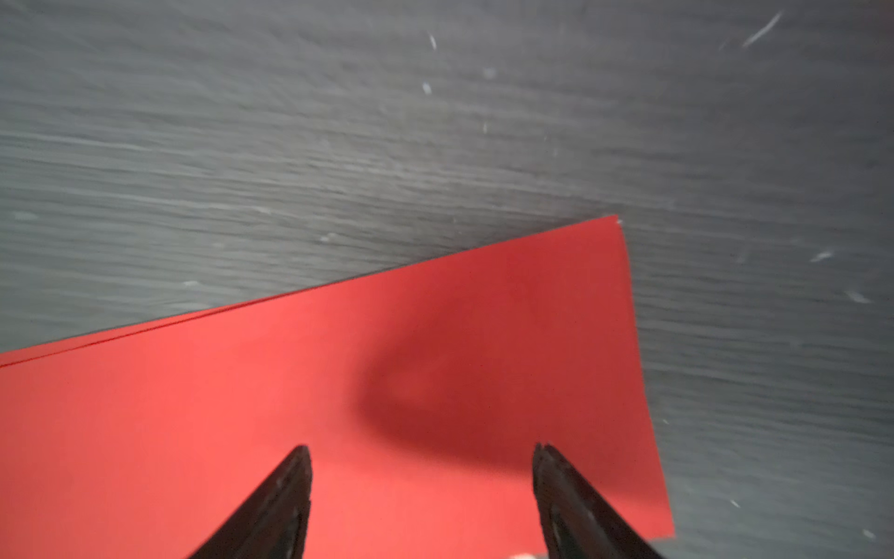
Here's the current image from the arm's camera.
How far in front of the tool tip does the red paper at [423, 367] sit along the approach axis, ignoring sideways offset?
2.7 centimetres.
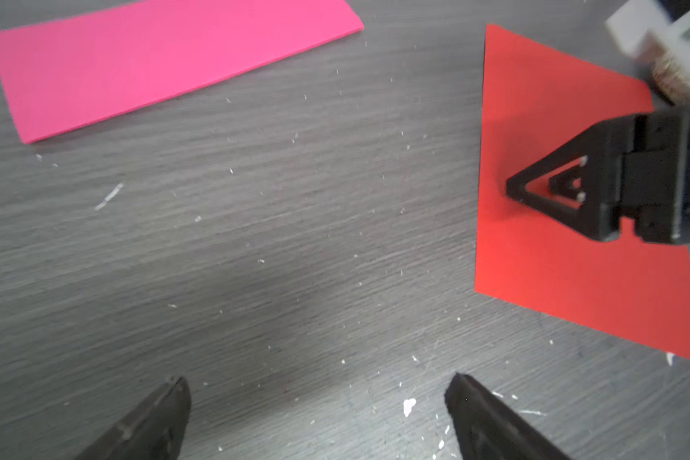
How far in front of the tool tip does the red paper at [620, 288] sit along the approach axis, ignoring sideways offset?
12.5 centimetres.
